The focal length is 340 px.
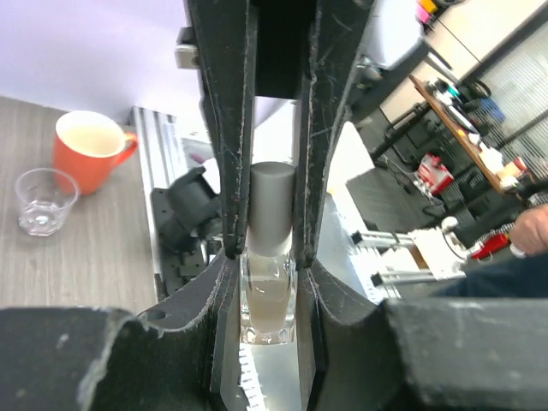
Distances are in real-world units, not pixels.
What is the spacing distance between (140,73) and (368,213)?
2.197 m

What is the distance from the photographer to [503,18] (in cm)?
323.7

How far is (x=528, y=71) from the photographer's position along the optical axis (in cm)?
301.9

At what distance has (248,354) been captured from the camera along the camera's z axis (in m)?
0.503

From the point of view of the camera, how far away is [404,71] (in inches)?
17.39

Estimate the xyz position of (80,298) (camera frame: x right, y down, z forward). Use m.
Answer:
(-0.244, 0.114, 0.417)

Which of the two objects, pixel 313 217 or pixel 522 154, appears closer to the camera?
pixel 313 217

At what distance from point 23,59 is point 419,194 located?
11.456 ft

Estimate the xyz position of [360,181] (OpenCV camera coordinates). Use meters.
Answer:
(0.714, -0.212, 2.819)

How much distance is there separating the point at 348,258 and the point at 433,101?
2.246m

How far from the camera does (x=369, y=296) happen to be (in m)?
0.741

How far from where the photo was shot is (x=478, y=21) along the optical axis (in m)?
3.424

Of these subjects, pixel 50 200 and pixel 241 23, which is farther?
pixel 50 200

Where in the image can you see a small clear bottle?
[267, 312]

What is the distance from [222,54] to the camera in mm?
92

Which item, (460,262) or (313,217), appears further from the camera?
(460,262)

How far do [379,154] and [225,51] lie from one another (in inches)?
131.03

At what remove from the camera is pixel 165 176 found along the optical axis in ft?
2.017
